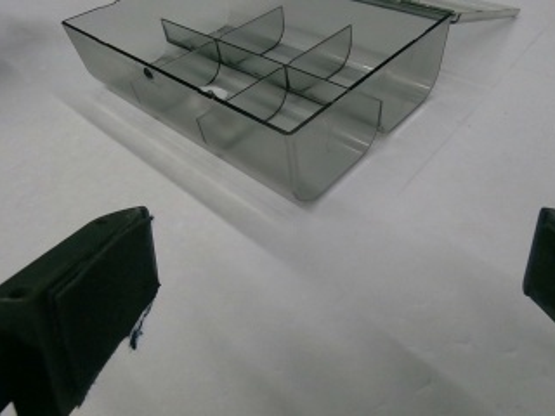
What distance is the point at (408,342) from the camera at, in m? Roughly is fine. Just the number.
0.12
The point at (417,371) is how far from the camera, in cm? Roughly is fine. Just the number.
12
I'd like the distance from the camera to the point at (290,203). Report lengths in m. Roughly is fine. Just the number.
0.17
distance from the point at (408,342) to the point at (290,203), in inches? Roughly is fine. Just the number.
3
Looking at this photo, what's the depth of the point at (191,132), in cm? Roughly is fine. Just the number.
20
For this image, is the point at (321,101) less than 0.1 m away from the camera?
no
